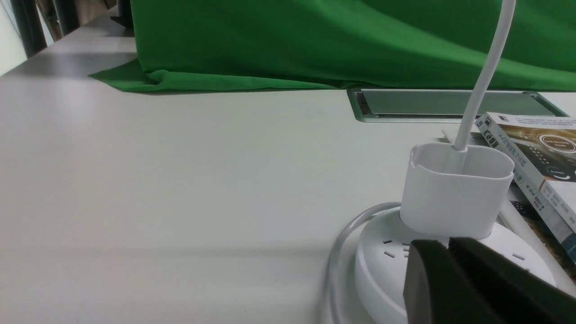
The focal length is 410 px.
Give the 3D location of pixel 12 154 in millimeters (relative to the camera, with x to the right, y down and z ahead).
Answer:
(-320, -14, 472)

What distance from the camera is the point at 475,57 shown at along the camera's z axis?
0.61 meters

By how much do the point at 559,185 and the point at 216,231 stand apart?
0.968 feet

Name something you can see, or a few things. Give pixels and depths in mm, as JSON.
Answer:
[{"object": "cup holder", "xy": [454, 193], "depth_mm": 287}]

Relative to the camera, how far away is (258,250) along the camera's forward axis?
0.34 meters

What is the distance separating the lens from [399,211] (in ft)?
1.09

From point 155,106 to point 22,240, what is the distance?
277 mm

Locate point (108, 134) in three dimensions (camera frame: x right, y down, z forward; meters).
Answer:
(-0.227, -0.040, 0.511)

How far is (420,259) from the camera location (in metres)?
0.11

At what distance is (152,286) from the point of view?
30.8 cm

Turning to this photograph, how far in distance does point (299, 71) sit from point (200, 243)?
1.205ft

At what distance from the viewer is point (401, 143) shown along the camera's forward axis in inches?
19.34

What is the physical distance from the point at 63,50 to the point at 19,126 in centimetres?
33.3

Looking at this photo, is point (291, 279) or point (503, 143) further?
point (503, 143)

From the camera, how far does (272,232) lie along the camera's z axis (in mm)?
359

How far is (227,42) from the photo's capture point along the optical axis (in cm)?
61.3

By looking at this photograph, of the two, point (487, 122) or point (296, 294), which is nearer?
point (296, 294)

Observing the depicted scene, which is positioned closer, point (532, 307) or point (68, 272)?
point (532, 307)
